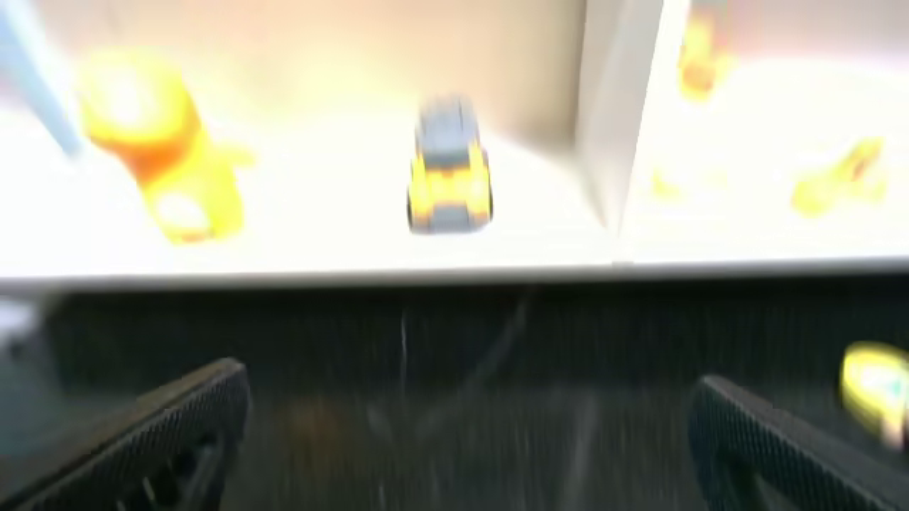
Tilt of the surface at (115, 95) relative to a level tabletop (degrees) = 48 degrees
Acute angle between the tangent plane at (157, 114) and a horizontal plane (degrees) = 65 degrees
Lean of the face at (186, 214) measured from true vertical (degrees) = 0 degrees
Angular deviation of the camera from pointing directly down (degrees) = 51 degrees
